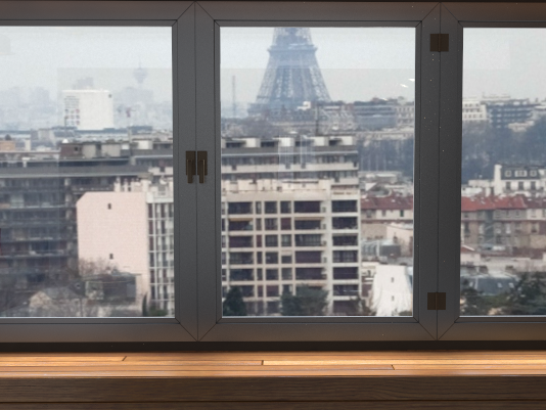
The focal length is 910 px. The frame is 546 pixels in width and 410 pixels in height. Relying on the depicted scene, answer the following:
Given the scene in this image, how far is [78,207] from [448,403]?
1.63m

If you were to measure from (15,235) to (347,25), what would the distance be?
1.56 m

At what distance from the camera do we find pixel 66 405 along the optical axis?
319 cm

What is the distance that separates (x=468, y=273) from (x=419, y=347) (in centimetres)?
36

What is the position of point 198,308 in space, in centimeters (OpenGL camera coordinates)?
(-30, -41, -362)

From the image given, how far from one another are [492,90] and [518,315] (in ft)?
2.99

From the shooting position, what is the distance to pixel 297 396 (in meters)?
3.17

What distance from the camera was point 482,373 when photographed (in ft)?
10.5

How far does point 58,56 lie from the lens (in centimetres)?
361

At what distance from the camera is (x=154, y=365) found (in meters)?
3.37

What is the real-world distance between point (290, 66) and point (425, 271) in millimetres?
975

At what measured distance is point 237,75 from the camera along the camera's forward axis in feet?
11.8

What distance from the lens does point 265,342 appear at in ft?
11.9

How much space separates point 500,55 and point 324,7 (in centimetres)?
72

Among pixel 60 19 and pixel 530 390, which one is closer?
pixel 530 390

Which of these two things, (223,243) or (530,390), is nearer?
(530,390)

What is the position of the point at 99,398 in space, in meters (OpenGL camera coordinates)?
(-0.61, -0.68, -3.18)

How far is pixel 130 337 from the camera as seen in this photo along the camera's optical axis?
11.9ft

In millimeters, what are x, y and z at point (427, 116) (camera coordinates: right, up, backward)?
(614, 352, -3587)

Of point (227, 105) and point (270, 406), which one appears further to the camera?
point (227, 105)

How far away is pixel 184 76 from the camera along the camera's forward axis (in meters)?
3.59
